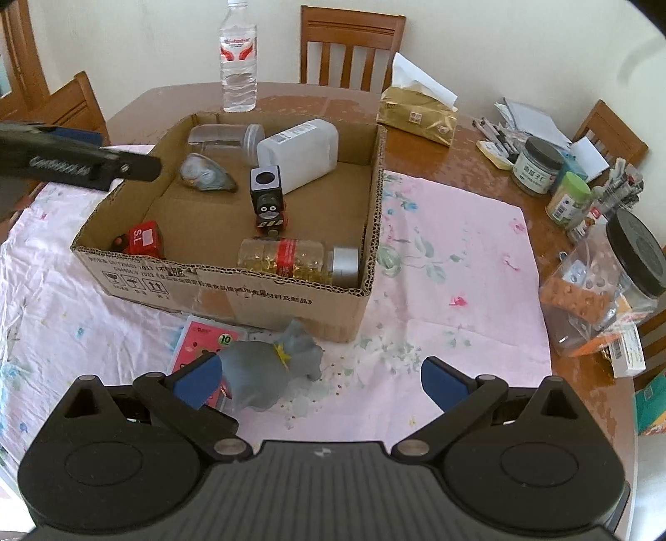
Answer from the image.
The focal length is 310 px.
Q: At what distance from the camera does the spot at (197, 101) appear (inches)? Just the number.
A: 20.1
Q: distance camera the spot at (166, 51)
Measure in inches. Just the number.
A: 38.3
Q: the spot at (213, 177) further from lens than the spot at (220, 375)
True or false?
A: true
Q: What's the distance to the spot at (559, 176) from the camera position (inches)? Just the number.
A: 14.0
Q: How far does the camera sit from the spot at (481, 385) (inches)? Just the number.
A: 3.4
